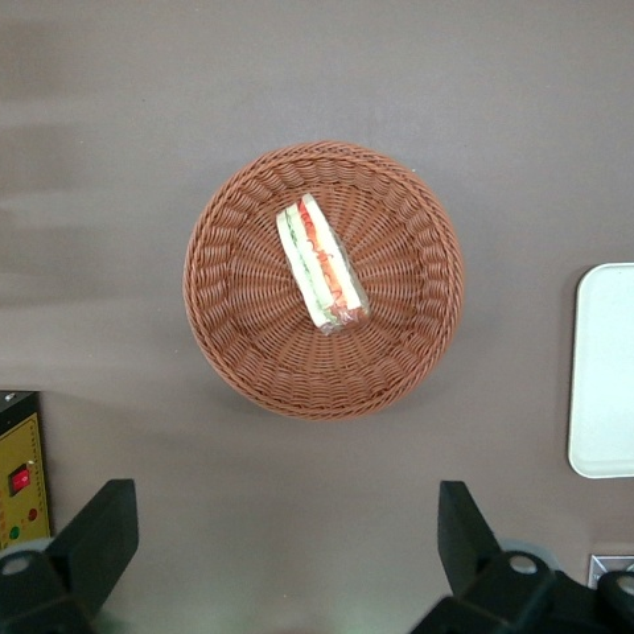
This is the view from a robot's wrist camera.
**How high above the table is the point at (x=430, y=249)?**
Its height is 3.3 cm.

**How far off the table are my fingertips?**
The tips are 43.9 cm up.

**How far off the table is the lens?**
The camera is at 58.9 cm.

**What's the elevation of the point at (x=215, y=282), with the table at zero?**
Its height is 2.6 cm.

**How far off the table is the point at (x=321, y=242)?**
Its height is 8.3 cm.

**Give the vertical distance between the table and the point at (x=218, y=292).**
It's 2.3 cm up.

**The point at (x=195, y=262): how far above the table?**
Its height is 5.5 cm.

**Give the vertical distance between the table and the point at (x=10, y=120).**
Its height is 0.0 cm.

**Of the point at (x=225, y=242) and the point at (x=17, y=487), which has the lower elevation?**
The point at (x=225, y=242) is lower.

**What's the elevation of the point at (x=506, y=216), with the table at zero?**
It's 0.0 cm up.

